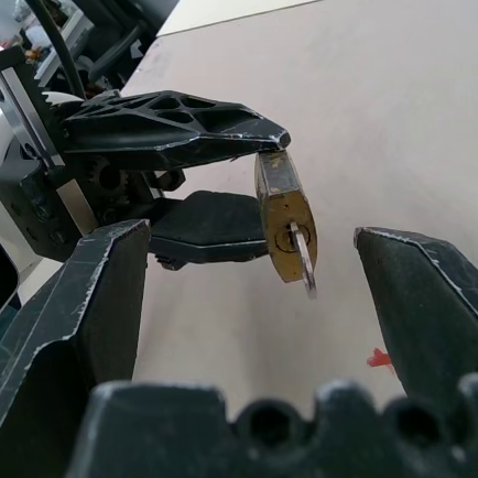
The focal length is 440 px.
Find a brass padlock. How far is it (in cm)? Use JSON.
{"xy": [282, 220], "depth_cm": 9.4}
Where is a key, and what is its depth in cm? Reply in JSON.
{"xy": [305, 264], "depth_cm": 9.0}
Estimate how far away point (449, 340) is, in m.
0.067
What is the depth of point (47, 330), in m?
0.061
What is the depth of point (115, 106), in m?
0.133
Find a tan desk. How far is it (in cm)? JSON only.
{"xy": [423, 94], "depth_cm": 23.4}
